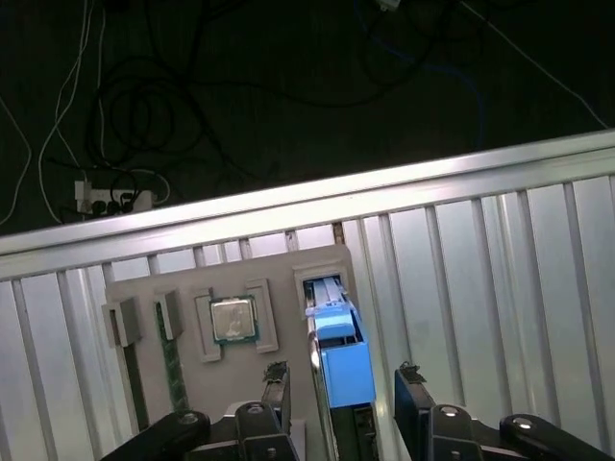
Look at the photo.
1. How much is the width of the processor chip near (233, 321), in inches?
1.3 in
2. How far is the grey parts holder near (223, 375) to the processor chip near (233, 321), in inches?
2.0 in
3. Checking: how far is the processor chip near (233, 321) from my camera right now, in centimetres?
30.4 cm
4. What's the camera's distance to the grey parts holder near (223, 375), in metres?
0.317 m
